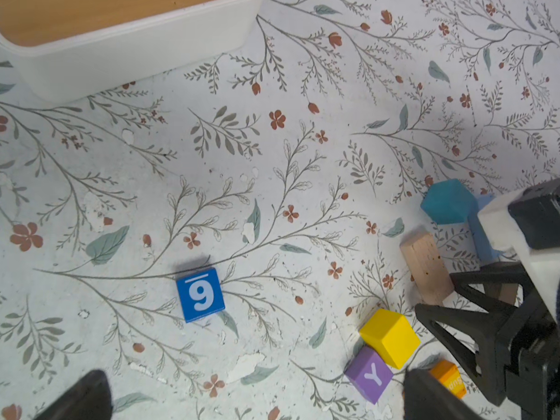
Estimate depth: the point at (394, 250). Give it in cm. 31.0 cm
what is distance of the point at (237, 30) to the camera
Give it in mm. 244 mm
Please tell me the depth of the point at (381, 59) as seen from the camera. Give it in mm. 332 mm
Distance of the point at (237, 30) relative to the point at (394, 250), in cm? 23.1 cm
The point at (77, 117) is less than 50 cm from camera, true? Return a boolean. true
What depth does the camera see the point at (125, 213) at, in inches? 8.8 in
